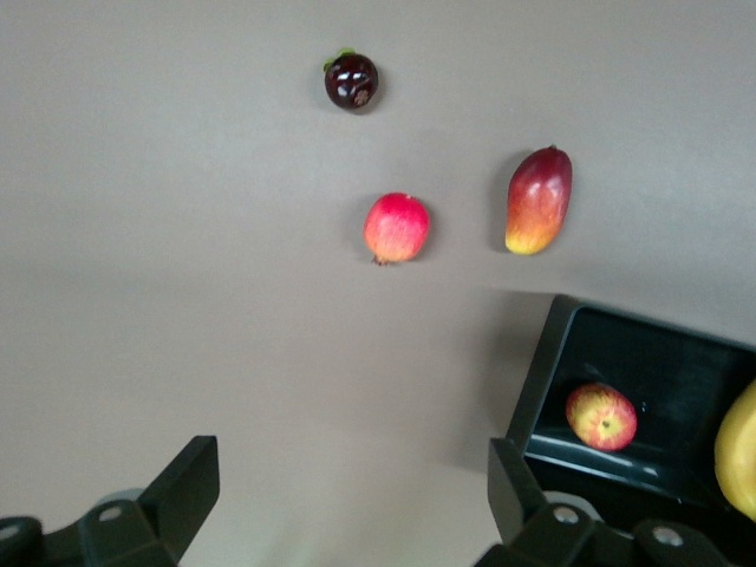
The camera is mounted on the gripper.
Reaching the pinkish-red round fruit at x=397, y=223 means the fingers travel 3 cm right, 10 cm up and 35 cm forward.
